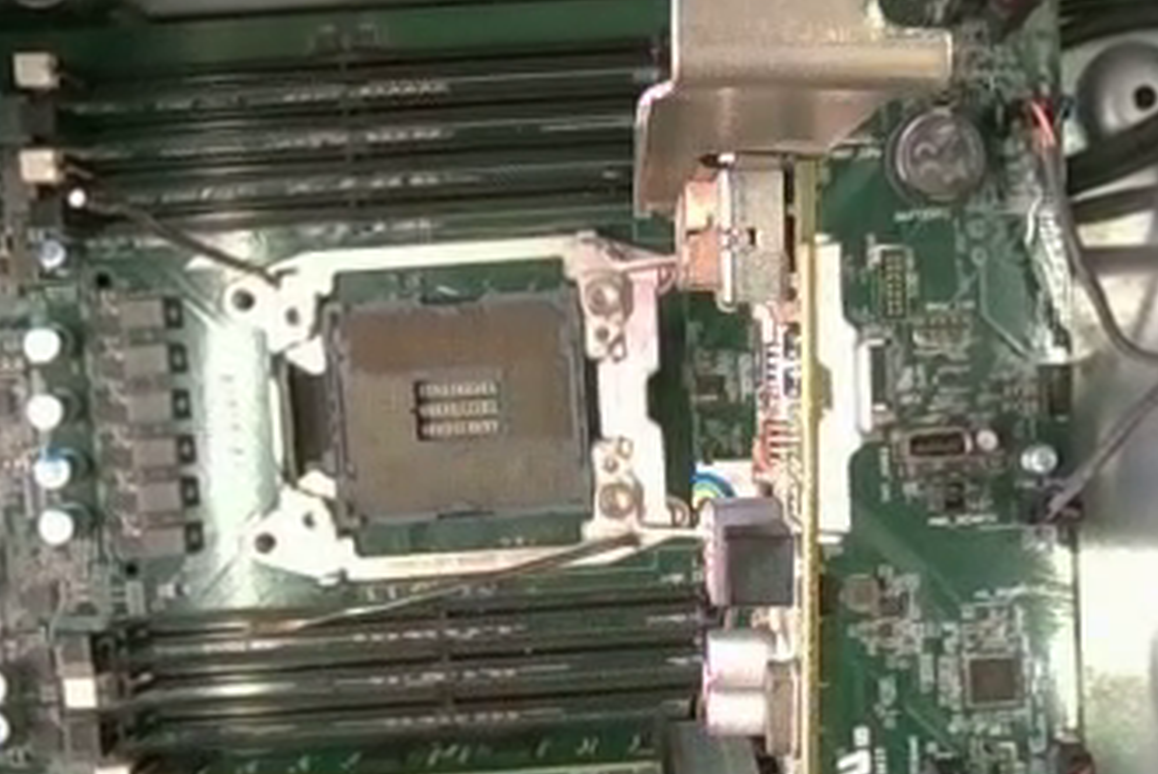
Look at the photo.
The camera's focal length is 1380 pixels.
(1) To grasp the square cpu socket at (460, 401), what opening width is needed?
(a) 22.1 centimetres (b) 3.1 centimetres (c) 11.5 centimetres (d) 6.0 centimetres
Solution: d
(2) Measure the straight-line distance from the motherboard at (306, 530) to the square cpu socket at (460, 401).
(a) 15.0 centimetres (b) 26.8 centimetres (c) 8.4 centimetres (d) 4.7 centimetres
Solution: d
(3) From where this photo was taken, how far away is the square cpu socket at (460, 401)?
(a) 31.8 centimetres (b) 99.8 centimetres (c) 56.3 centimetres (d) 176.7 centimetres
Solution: a
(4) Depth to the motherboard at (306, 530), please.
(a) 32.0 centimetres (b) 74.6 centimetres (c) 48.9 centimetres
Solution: a
